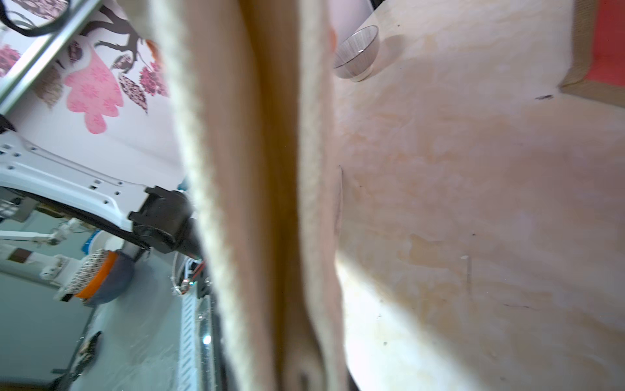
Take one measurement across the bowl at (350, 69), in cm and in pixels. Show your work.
Physical span ≈ 11.8 cm
Opposite edges: (348, 78), (365, 27)
Apparent span = √((365 - 348)² + (78 - 27)²) = 54 px
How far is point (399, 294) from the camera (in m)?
0.207
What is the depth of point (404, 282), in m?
0.210
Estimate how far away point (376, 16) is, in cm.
62.5
